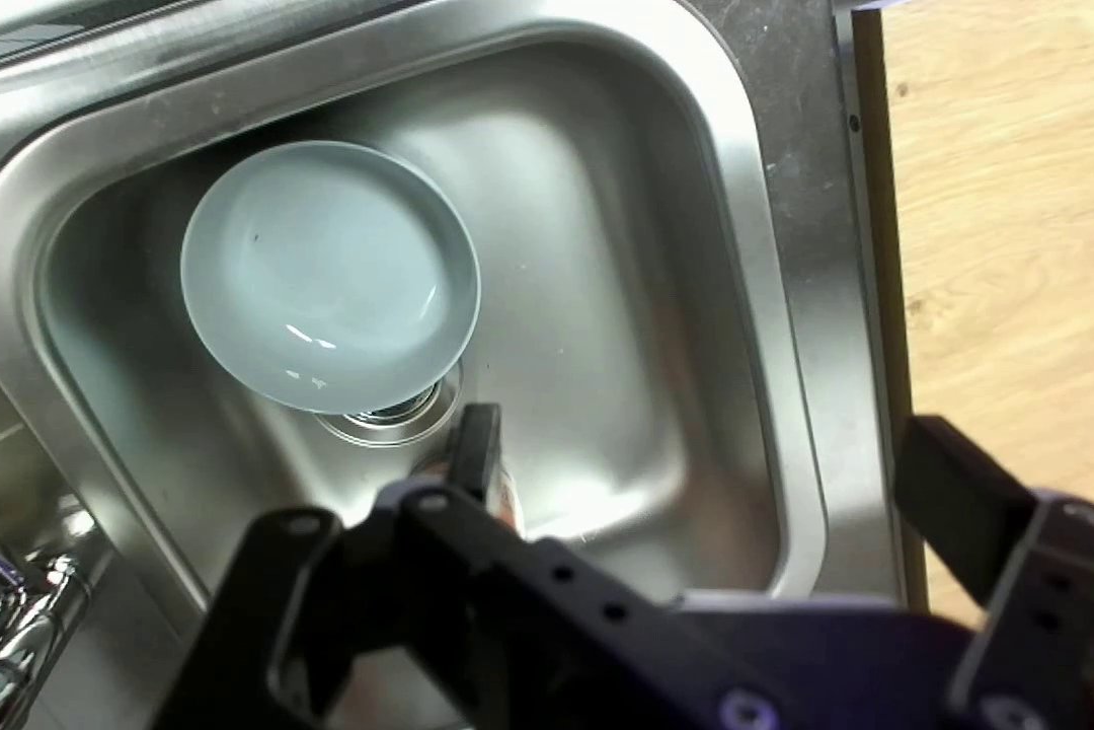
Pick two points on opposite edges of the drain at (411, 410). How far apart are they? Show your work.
Physical size ~ 9.6 cm
Opposite edges: (341, 437), (458, 393)
Apparent size = sqrt((458 - 341)**2 + (437 - 393)**2) = 125 px
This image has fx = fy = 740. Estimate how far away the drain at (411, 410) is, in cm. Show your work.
Depth = focal length * physical size / apparent size = 740 * 9.6 / 125 = 56.8 cm
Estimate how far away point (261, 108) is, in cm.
35.7
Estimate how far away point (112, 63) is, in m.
0.377
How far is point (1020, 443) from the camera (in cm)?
58.7
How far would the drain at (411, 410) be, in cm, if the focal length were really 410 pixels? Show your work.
Depth = focal length * physical size / apparent size = 410 * 9.6 / 125 = 31.5 cm
